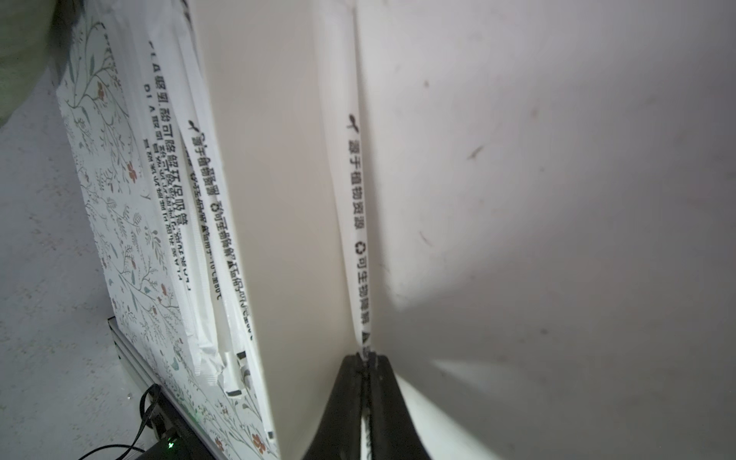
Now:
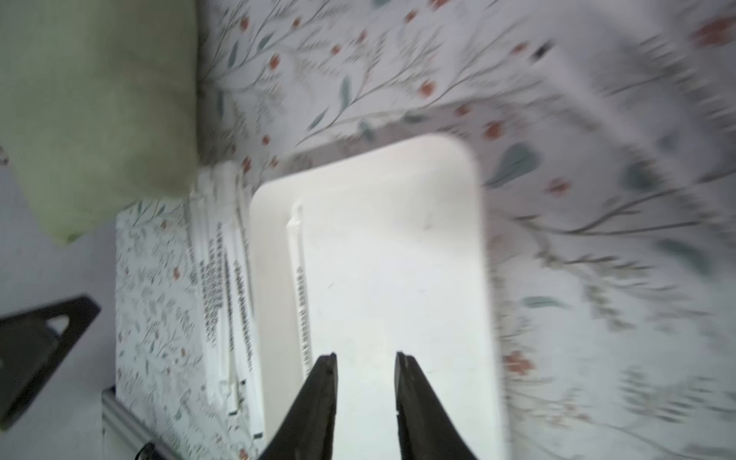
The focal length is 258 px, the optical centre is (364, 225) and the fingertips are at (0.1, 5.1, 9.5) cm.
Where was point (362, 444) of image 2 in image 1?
out of view
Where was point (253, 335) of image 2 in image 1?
[243, 282]
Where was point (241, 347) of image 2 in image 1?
[231, 296]
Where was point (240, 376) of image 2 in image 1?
[236, 344]
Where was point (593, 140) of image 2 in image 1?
out of view
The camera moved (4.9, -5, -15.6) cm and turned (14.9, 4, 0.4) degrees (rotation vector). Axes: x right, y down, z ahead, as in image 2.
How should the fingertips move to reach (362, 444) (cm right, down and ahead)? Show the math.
Same point in image 1: out of view, so can't triangulate
Depth by eye ≈ 21.5 cm
Right of the camera ≈ -0.2 cm
Down from the camera ≈ 17.1 cm
From the fingertips = (right, down, depth) − fingertips = (-0.2, 17.1, 21.5) − (0.1, 5.1, 9.5) = (-0.3, 12.0, 12.0) cm
Between the fingers? no
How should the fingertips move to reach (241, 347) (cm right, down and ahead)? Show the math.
Same point in image 1: (231, 296)
Lens distortion: small
Corrected for the turn = (231, 296) rotated by (-14.9, -4, -0.4) degrees = (190, 382)
Parallax in x = 190 − 241 = -51 px
Pixels from centre = 190 − 364 = -174 px
Depth = (focal length × move right − pixels from centre × move ahead) / parallax = (258 × 4.9 − (-174) × (-15.6)) / (-51) = (1264.2 − 2714.4) / (-51) = -1450.2 / (-51) = 28.4 cm
Right of the camera ≈ -13.6 cm
Down from the camera ≈ 12.5 cm
From the fingertips = (right, down, depth) − fingertips = (-13.6, 12.5, 28.4) − (0.1, 5.1, 9.5) = (-13.7, 7.4, 18.9) cm
Between the fingers? no
